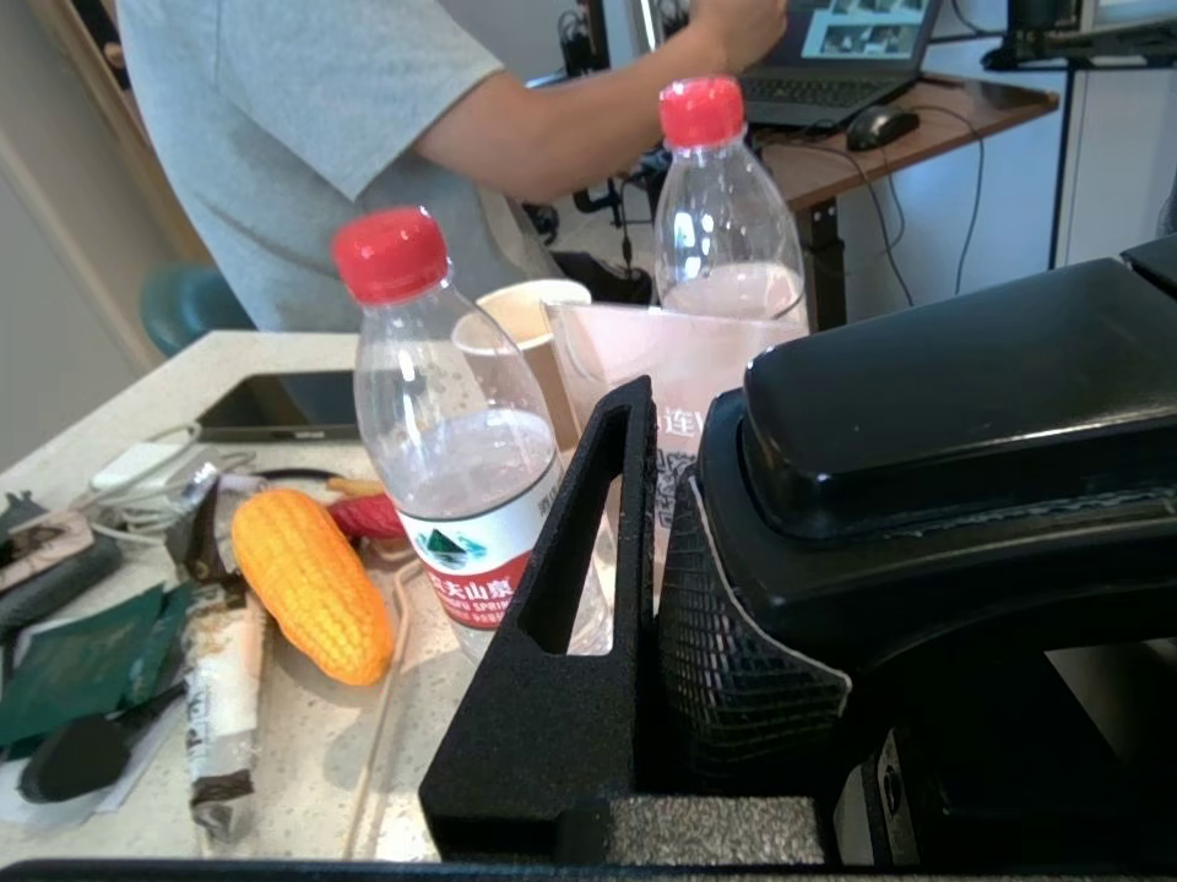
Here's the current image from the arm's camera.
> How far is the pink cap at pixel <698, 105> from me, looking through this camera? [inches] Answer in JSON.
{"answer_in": 11.9}
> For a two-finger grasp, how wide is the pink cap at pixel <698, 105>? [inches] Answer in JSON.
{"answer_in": 1.3}
